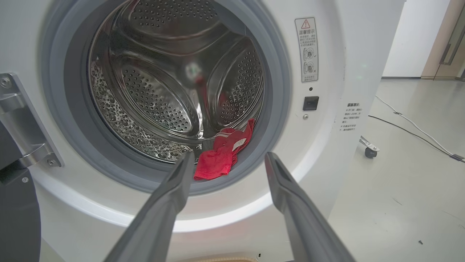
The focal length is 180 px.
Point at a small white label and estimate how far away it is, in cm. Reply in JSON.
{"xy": [306, 27], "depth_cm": 21.7}
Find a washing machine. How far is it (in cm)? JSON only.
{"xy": [139, 74], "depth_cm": 53.0}
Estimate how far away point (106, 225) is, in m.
0.317
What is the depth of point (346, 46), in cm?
22.0
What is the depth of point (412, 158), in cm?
89.9
